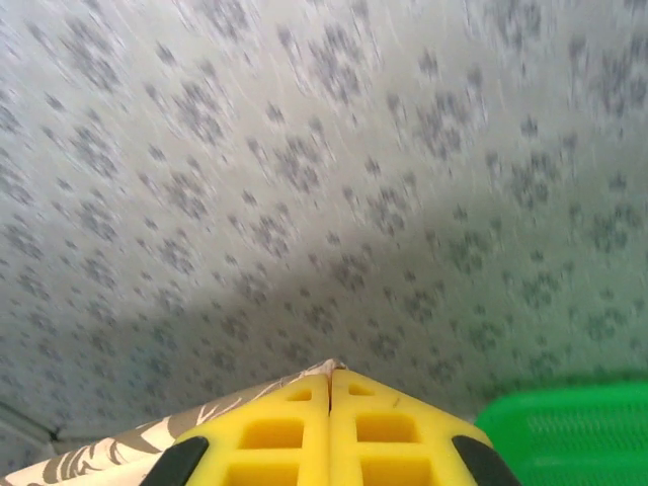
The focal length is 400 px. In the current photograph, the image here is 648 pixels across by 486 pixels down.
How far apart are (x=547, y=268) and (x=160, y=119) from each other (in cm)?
36.2

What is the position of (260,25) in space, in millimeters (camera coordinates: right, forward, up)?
(-43, 260, 144)

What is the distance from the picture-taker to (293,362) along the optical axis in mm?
529

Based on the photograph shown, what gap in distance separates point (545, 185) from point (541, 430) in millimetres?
303

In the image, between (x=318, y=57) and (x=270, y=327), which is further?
(x=270, y=327)

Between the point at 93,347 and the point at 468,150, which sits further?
the point at 93,347

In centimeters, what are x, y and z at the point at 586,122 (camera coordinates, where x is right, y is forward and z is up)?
(18.0, 27.0, 8.4)

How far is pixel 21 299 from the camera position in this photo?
52.5 centimetres

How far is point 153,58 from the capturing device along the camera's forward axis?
285 mm

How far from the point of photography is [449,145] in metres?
0.296

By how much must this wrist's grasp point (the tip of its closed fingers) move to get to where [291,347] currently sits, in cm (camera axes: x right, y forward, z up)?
(-4.5, 41.3, -9.8)

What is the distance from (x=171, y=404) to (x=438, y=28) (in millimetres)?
683

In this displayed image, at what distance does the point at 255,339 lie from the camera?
1.665ft

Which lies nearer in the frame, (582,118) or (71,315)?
(582,118)

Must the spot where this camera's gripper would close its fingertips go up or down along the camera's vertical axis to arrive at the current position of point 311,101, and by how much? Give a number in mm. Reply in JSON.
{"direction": "up", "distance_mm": 139}

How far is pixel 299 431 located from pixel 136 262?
0.423 m

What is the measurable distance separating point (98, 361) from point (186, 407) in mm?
162

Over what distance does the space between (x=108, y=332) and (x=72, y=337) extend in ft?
0.243

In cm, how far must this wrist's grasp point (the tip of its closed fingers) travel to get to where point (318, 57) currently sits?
23.9

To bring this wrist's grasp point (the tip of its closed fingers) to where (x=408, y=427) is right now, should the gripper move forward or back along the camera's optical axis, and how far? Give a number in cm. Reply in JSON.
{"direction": "back", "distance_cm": 2.3}

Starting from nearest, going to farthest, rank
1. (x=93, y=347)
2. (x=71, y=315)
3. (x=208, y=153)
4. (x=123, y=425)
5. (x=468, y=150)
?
(x=468, y=150) < (x=208, y=153) < (x=71, y=315) < (x=93, y=347) < (x=123, y=425)

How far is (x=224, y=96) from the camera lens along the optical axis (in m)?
0.297

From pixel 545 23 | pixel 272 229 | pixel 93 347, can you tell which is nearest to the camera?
pixel 545 23

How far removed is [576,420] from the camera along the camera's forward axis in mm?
428

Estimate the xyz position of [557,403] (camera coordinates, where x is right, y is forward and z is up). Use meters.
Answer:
(0.251, 0.423, -0.173)

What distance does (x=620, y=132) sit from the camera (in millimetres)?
271

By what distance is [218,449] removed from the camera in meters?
0.061
